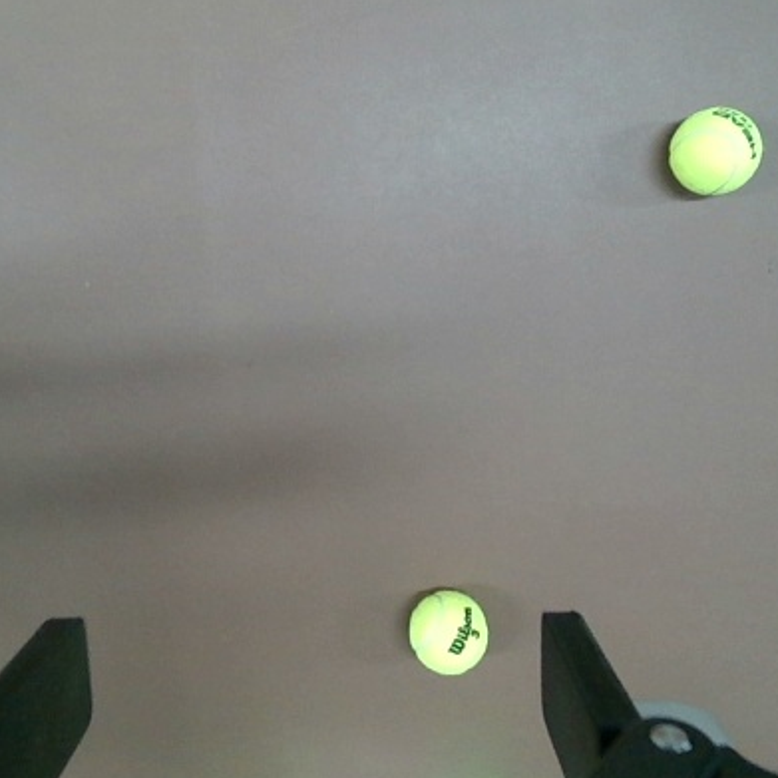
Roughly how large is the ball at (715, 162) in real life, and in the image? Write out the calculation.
True size ≈ 6.3 cm
Endpoints: (715, 108), (715, 194)
Apparent size = 194 - 108 = 86 px
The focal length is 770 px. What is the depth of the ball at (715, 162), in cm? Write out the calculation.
Distance from the camera = focal length * true size / apparent size = 770 * 6.3 / 86 = 56.4 cm
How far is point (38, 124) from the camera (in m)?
0.63
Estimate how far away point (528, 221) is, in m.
0.64
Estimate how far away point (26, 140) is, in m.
0.64
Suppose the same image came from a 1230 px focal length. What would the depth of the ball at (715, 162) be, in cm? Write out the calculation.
Distance from the camera = focal length * true size / apparent size = 1230 * 6.3 / 86 = 90.1 cm
